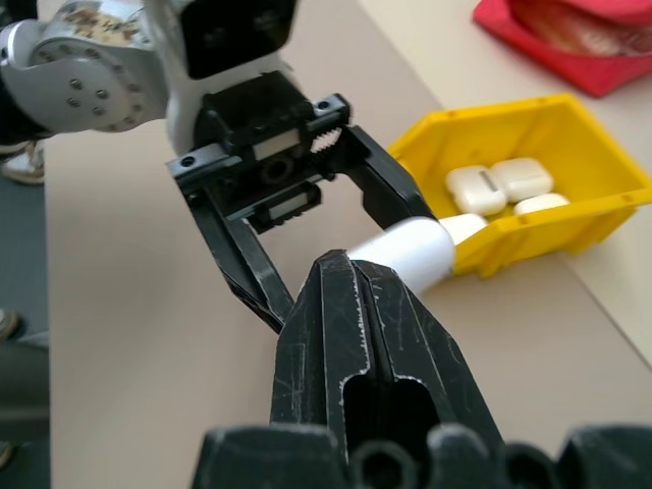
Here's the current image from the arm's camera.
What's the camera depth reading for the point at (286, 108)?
approximately 159 millimetres

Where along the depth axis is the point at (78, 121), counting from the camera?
approximately 220 millimetres

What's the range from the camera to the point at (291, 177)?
approximately 180 millimetres

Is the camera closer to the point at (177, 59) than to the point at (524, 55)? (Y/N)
Y

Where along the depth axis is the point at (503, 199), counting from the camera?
approximately 332 millimetres

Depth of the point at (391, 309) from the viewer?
approximately 70 millimetres

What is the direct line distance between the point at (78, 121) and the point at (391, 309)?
approximately 224 millimetres

